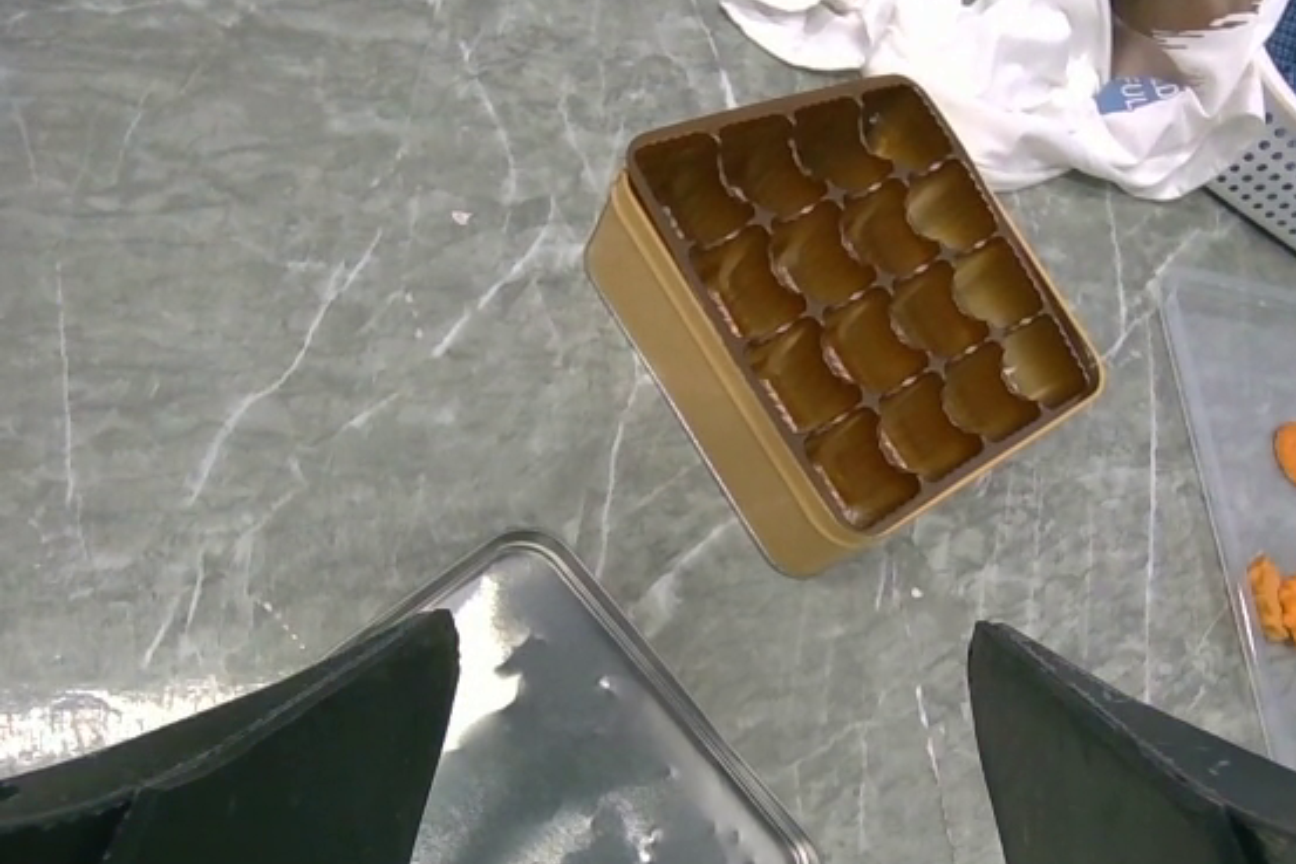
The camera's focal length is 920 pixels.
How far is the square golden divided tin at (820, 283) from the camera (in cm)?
37.3
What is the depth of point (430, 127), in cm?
39.2
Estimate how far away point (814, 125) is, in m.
0.404
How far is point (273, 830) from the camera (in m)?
0.093
